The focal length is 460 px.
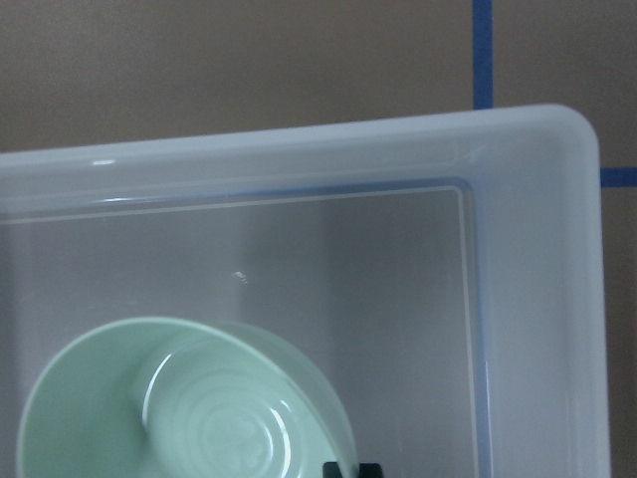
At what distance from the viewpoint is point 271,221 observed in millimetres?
246

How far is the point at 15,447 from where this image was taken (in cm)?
26.0

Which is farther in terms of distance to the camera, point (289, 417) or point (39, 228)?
point (39, 228)

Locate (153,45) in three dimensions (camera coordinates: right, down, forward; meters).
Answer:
(-0.088, -0.105, 0.247)

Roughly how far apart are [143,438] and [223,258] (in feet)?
0.308

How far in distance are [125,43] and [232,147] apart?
13.0 cm

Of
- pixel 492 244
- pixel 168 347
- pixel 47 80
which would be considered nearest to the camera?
pixel 168 347

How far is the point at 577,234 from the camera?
0.502 feet

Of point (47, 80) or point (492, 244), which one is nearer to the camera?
point (492, 244)

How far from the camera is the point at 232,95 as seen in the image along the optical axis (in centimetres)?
24.5

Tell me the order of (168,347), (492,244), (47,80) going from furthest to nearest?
(47,80)
(492,244)
(168,347)

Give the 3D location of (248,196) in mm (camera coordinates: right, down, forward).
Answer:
(-38, -24, 246)

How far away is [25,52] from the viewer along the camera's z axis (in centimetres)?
25.1

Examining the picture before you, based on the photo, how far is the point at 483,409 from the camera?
9.41 inches

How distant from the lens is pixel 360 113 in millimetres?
242

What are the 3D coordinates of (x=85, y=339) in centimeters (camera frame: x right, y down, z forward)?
(-9.1, 3.8, 18.0)

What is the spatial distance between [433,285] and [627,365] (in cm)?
10.8

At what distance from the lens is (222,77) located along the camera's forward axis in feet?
0.804

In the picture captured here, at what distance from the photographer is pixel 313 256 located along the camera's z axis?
245 millimetres

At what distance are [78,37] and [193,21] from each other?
0.064 metres

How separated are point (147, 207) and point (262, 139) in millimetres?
116

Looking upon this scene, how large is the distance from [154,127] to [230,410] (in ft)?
0.495

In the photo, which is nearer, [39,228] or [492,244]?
[492,244]
